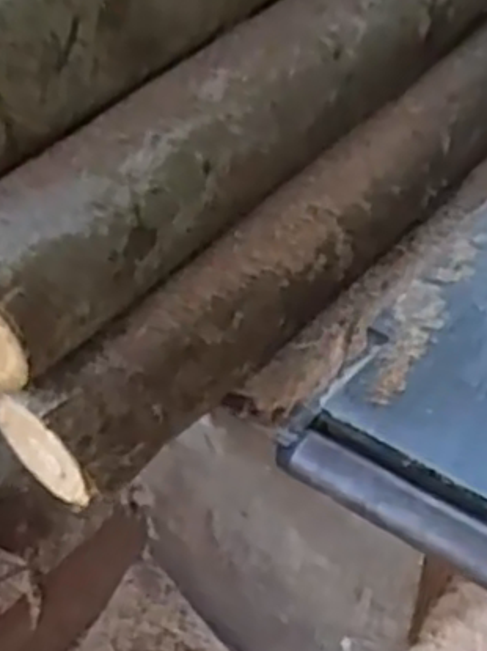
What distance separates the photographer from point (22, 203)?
841 mm

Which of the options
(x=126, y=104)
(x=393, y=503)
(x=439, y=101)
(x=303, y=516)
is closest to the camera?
(x=393, y=503)

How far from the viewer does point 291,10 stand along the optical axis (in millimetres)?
1114

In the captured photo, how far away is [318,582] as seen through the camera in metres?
1.178

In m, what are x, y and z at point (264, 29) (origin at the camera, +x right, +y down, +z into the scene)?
(0.021, -0.314, 1.081)

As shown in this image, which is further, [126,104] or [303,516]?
[303,516]

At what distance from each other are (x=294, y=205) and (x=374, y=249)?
0.470 feet

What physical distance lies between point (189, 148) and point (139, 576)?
28.65 inches

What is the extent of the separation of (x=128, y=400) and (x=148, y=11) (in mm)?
371

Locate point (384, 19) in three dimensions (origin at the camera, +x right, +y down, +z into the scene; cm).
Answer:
(15.6, -33.9, 114.0)

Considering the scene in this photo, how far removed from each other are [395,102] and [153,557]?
72.4 centimetres

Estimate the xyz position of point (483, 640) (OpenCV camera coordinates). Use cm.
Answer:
(27.1, 35.6, 110.2)

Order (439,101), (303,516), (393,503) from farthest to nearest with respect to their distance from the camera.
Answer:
(439,101) > (303,516) > (393,503)

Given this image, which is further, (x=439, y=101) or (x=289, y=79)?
(x=439, y=101)

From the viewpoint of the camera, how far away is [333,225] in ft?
3.603

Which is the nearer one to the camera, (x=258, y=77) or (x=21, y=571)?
(x=258, y=77)

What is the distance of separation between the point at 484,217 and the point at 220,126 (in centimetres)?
33.5

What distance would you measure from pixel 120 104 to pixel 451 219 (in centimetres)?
47.5

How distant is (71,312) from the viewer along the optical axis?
0.851m

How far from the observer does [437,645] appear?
1.129 meters

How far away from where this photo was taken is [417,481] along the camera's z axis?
86.6 cm

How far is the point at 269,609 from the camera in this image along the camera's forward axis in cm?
129.8

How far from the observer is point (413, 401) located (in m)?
0.920
